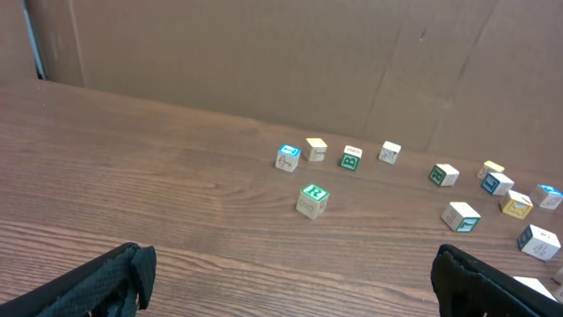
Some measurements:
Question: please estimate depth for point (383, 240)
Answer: 36.2 cm from the camera.

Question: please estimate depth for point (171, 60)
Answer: 59.1 cm from the camera.

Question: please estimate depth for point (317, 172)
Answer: 47.5 cm from the camera.

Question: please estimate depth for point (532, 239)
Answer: 37.4 cm from the camera.

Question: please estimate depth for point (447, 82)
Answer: 55.2 cm from the camera.

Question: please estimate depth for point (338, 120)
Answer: 61.4 cm from the camera.

